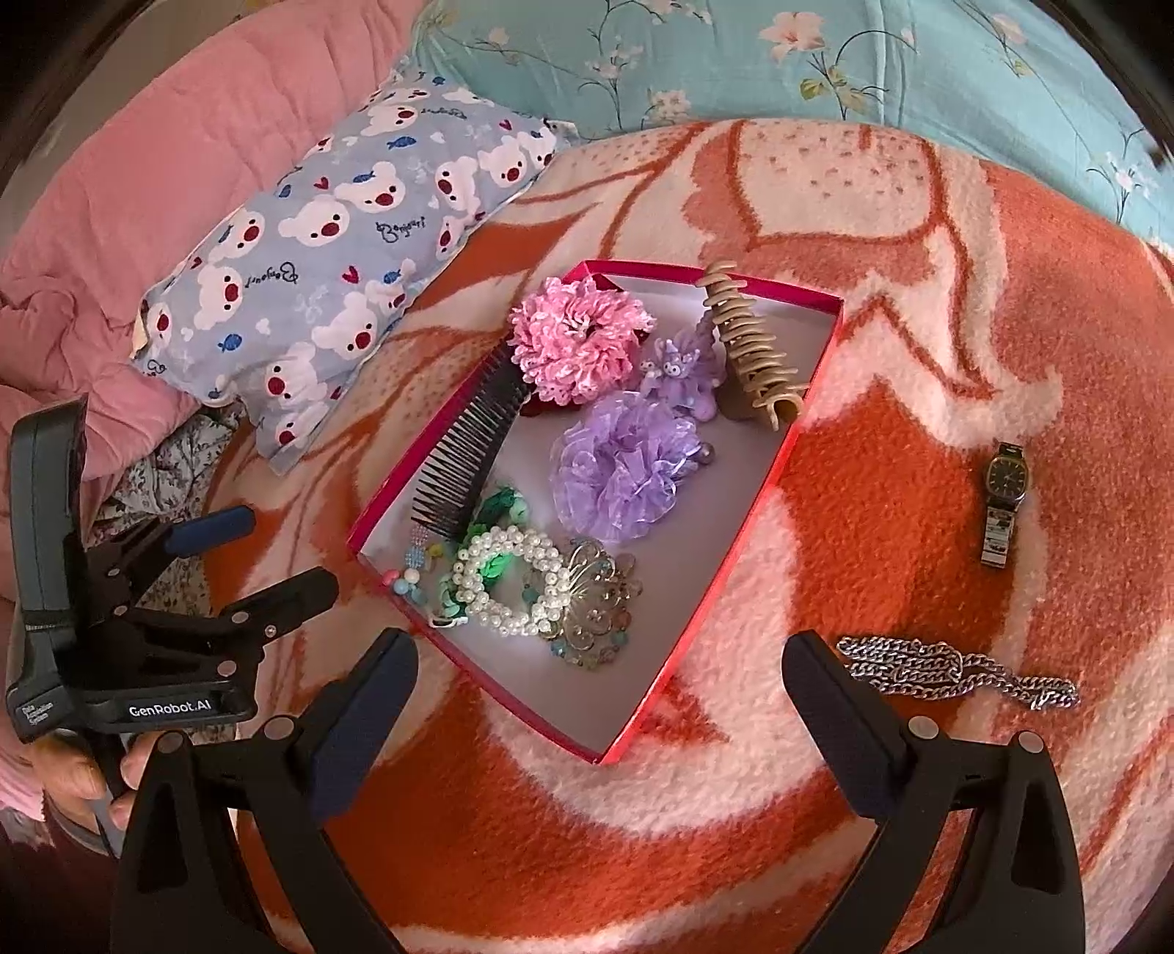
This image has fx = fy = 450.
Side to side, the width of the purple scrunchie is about 6.5 cm.
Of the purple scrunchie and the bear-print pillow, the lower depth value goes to the purple scrunchie.
